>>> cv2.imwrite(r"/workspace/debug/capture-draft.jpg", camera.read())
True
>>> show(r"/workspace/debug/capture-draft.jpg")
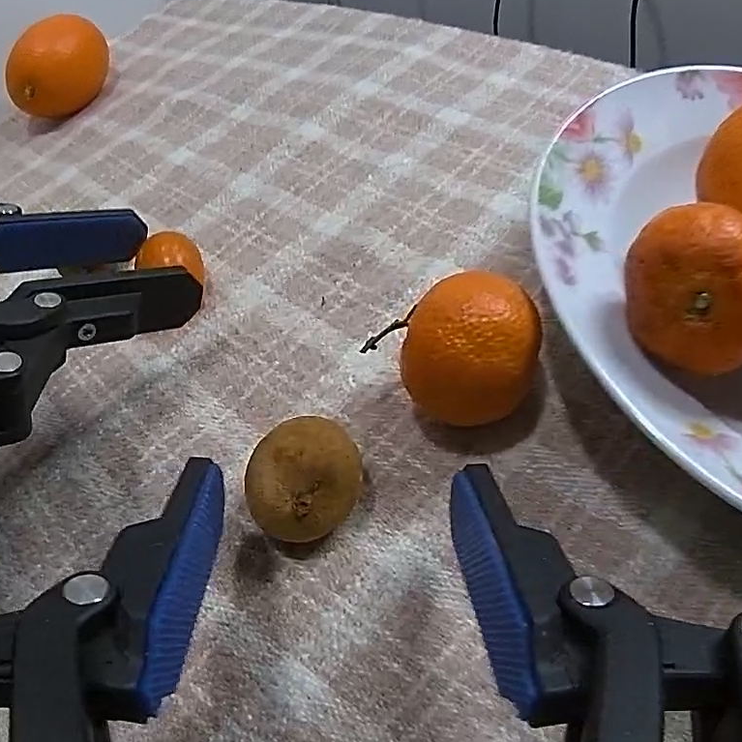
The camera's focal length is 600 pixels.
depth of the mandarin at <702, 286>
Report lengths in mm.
Looks like 104 mm.
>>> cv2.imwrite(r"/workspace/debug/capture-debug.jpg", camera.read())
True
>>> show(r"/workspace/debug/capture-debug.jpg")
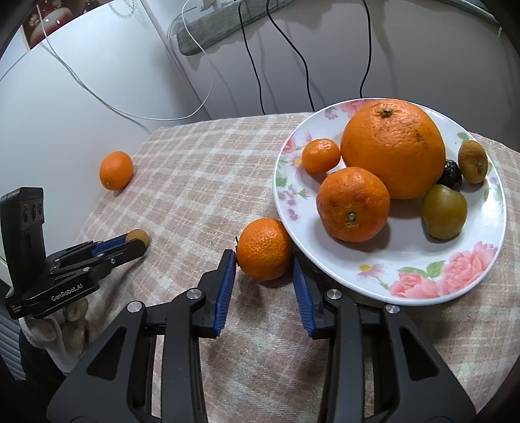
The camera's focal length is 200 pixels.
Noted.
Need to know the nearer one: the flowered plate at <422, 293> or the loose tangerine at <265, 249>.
Closer: the flowered plate
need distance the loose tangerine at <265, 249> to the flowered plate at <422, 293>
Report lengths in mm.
It's about 83 mm.
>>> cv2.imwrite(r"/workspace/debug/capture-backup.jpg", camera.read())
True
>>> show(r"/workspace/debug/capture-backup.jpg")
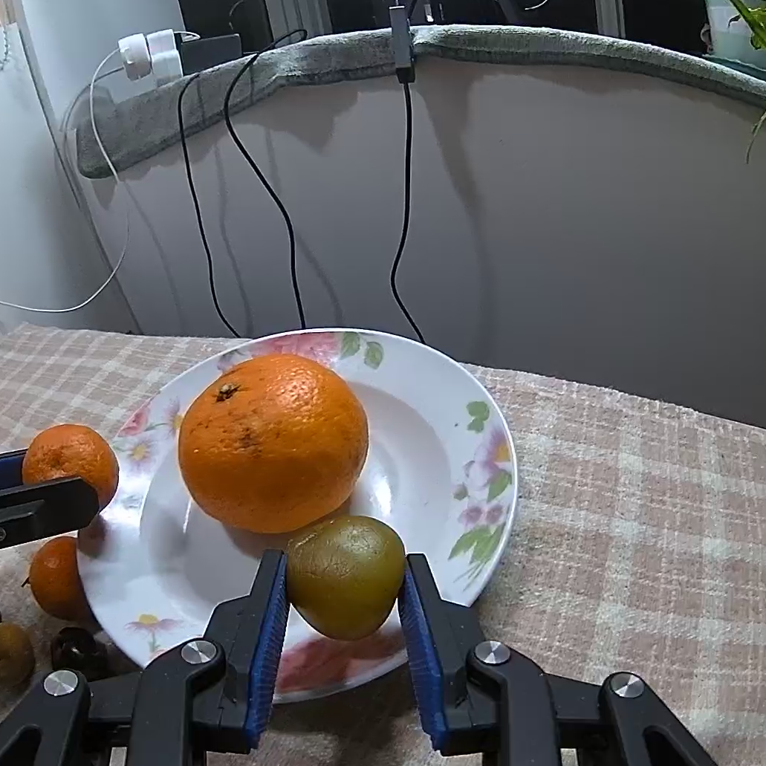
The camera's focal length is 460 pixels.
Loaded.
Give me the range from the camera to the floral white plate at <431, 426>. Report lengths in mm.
About 190 mm from the camera.
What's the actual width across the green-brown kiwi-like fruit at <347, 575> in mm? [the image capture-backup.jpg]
I'd estimate 29 mm.
